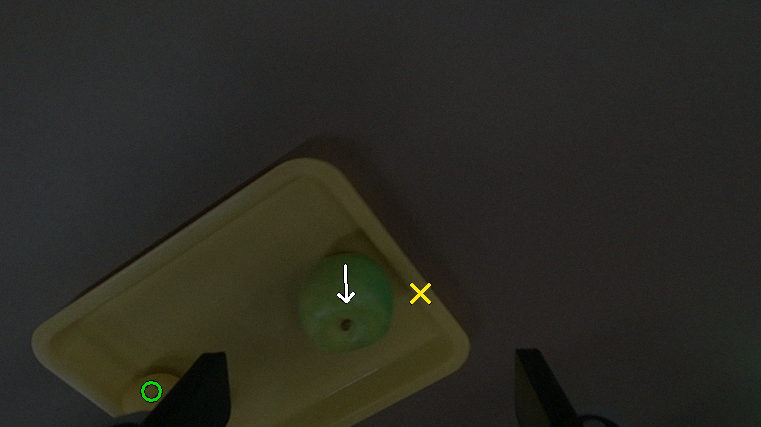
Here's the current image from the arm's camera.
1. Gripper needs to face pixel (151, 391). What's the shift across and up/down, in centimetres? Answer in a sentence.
Aiming the tool tip at pixel (151, 391) without moving forward requires 22.8 cm to the left and 17.4 cm down.
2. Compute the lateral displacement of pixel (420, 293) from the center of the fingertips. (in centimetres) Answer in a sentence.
Centering the tool tip on pixel (420, 293) calls for a sideways translation of 2.8 cm to the right.
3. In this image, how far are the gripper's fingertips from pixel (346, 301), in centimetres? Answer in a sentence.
Pixel (346, 301) is located 23.0 cm from the end effector's fingertips.
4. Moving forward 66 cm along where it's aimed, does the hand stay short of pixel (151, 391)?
No
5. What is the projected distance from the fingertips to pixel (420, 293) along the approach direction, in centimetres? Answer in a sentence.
In the gripper's forward direction, the gap from the tips to pixel (420, 293) measures 26.5 cm.
